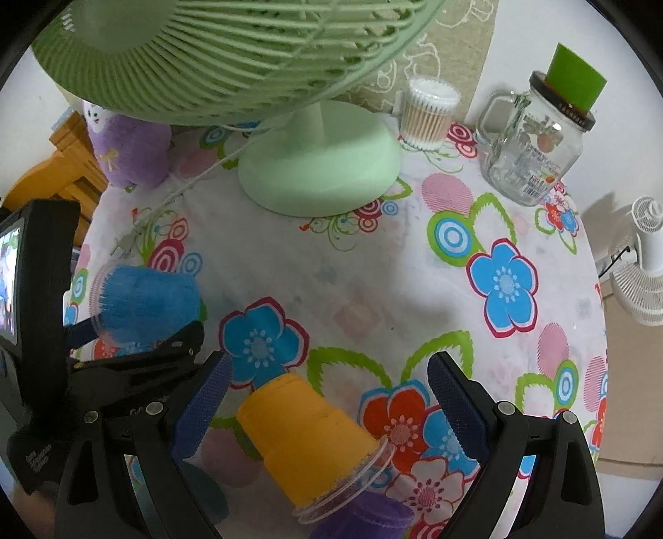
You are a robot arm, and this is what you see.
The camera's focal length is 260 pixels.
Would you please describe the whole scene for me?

A black gripper reaches over a table covered with a colorful floral cloth. Several items are on or around the table, including cups lying on their sides, a container of cotton swabs, a glass mug-style jar and a purple plush toy. A large green object on a round base stands near the back, and a white fan is visible off to the right.

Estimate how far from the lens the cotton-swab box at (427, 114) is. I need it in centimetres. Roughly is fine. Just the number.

20

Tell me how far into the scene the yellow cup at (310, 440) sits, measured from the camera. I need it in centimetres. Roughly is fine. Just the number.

12

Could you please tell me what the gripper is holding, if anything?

The gripper doesn't appear to be holding anything; its jaws are open, with a yellow-orange cup lying between them.

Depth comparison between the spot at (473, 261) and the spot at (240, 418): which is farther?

spot at (473, 261)

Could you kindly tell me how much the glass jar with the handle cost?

I'm sorry, but I can't tell the jar's price from the photo.

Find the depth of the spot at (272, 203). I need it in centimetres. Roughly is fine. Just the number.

23

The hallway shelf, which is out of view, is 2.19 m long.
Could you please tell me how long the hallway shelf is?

The hallway shelf is 2.19 m long.

